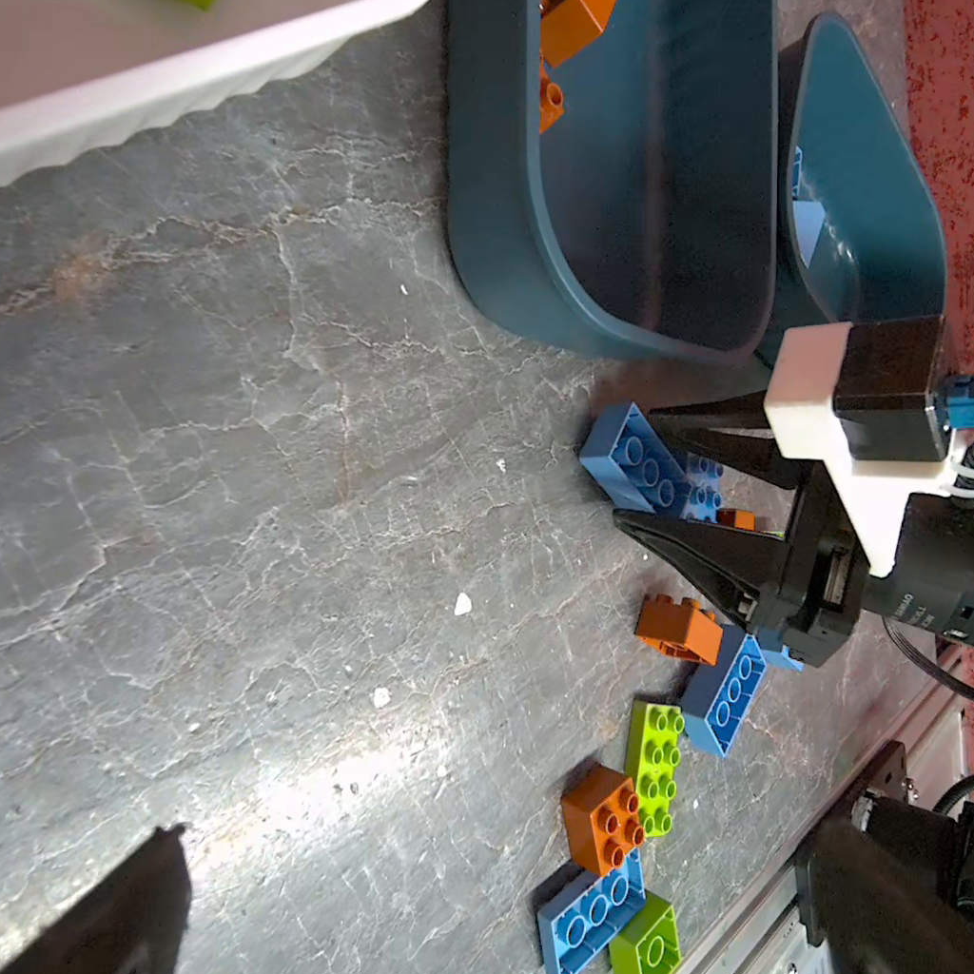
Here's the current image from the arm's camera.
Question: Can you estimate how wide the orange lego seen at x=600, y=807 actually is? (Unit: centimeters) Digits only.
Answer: 3.6

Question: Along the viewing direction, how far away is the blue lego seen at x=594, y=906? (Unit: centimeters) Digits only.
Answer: 31.6

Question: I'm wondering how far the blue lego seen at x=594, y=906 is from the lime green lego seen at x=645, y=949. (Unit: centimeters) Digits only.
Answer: 3.4

